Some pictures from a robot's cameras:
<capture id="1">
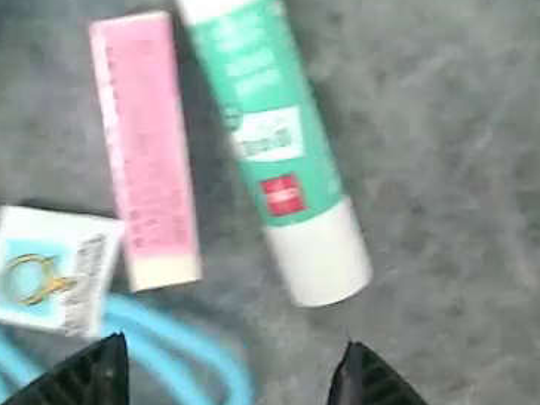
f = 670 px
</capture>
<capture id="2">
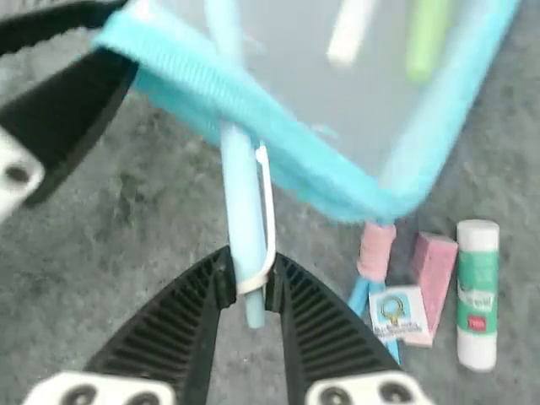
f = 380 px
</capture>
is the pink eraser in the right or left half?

right

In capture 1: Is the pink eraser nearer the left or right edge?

left

